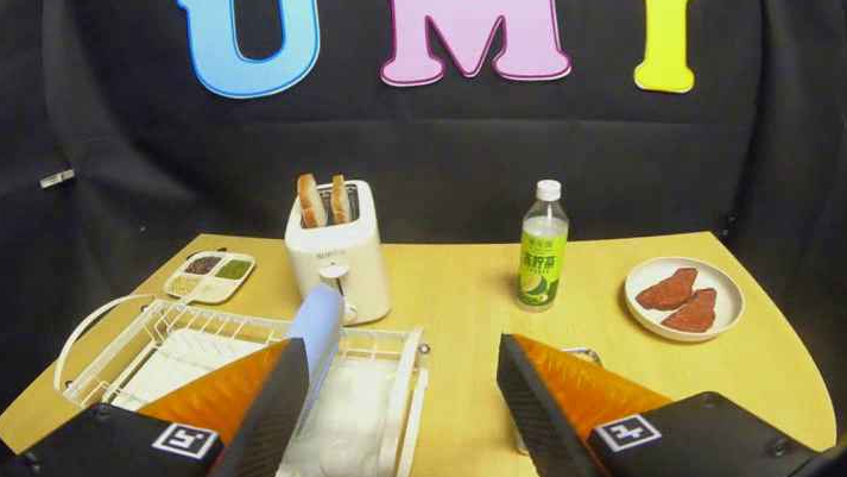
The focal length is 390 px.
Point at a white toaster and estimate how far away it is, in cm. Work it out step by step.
Location: (334, 252)
Edges: (291, 263), (380, 247)
Size in the image = sqrt((380 - 291)^2 + (263 - 247)^2) = 90 px
Real size ≈ 11.4 cm
Depth = focal length * real size / size in the image = 390 * 11.4 / 90 = 49.4 cm
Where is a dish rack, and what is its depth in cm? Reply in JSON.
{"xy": [345, 466], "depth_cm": 28.4}
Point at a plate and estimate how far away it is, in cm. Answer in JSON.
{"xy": [657, 268], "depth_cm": 53.8}
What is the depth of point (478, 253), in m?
0.692
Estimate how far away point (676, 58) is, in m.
0.624
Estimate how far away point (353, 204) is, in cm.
56.3
